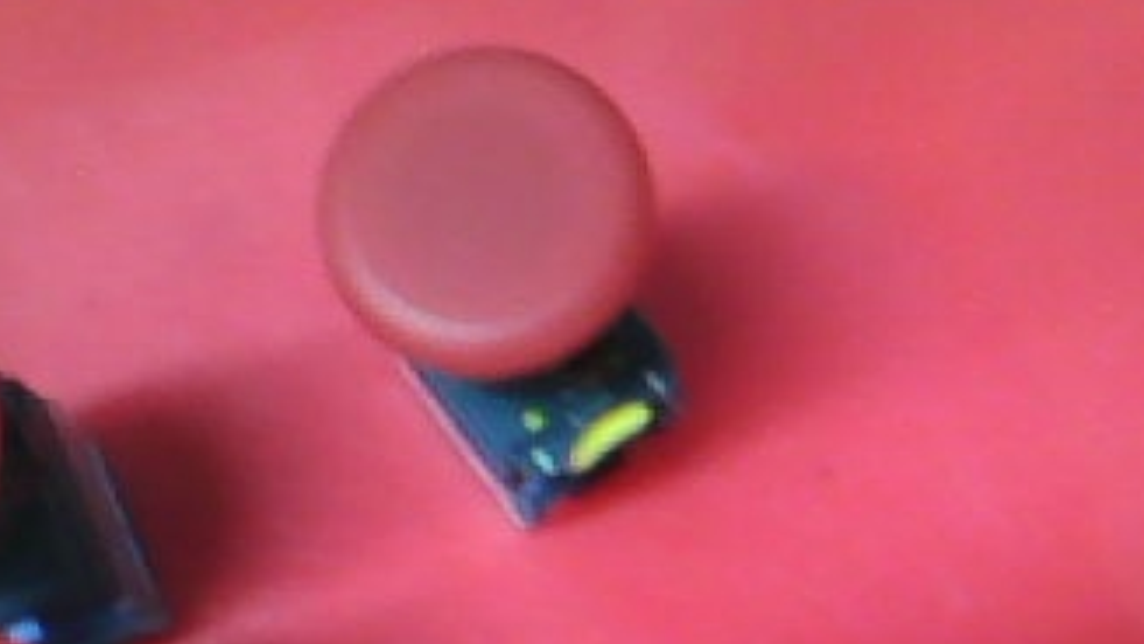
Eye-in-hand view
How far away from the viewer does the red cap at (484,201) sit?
19.2 cm
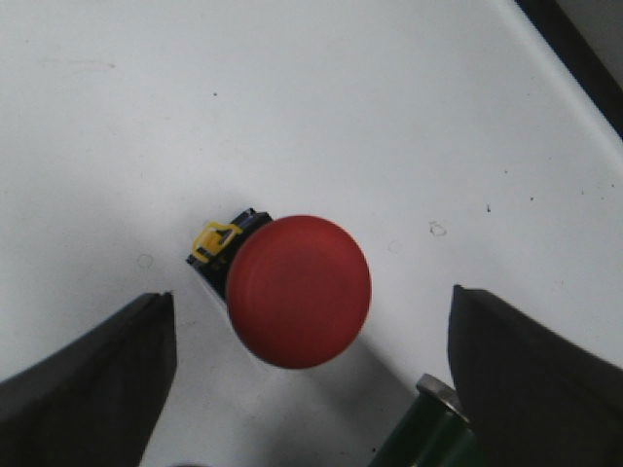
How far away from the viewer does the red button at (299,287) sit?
12.1 cm
